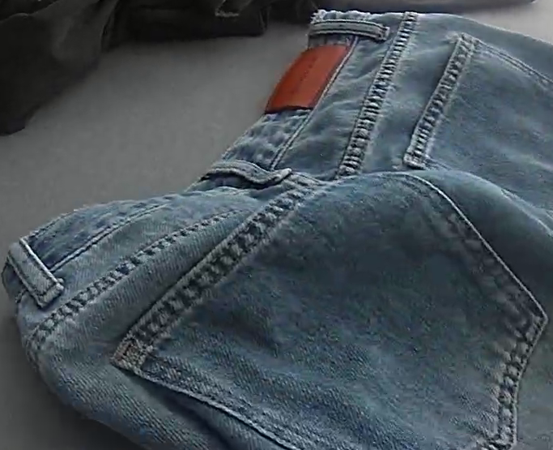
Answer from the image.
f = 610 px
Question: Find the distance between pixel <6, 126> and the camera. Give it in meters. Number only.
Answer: 0.385

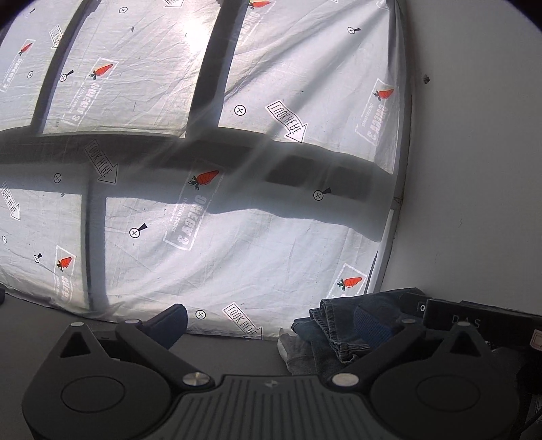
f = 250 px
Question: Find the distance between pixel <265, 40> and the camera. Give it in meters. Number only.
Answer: 0.519

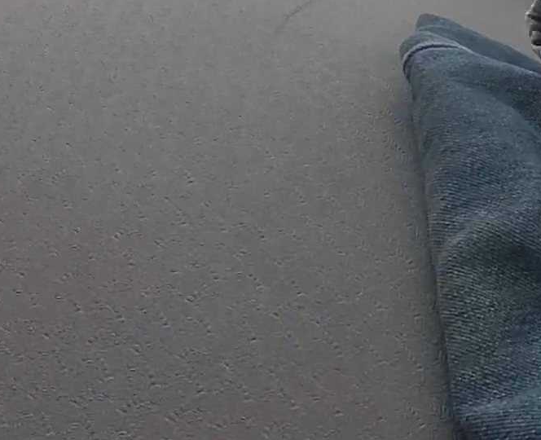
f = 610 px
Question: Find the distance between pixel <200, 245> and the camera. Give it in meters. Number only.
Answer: 0.202

